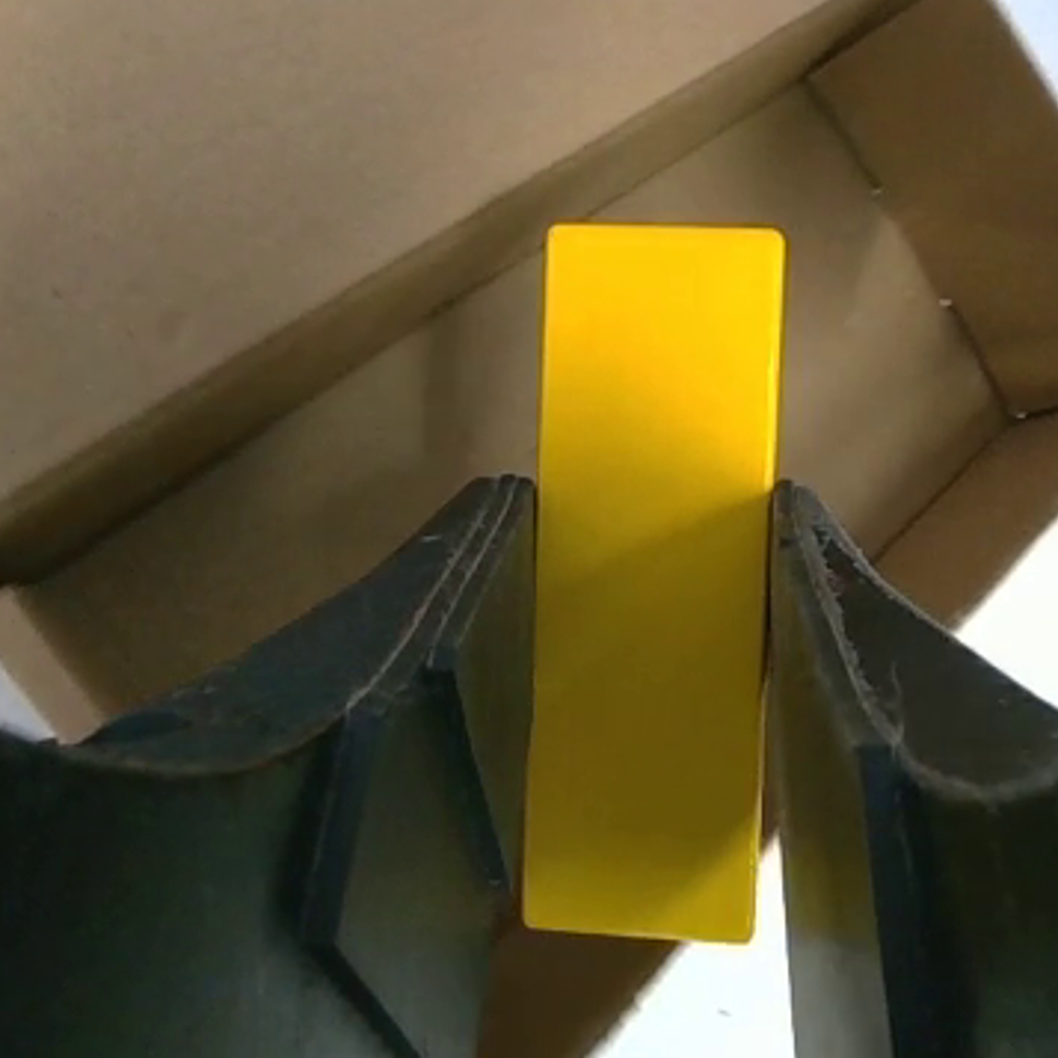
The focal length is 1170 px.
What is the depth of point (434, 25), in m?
0.143
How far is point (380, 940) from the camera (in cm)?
6.9
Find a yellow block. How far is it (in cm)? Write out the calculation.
Pixel: (662, 351)
Endpoints: (640, 935), (666, 230)
Span in pixels = √((666 - 640)² + (935 - 230)²) = 705 px
Physical span ≈ 8.5 cm
Depth = focal length × physical span / span in pixels = 1170 × 8.5 / 705 = 14.1 cm
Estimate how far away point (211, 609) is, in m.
0.178
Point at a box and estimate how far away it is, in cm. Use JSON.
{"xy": [200, 4], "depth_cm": 12.8}
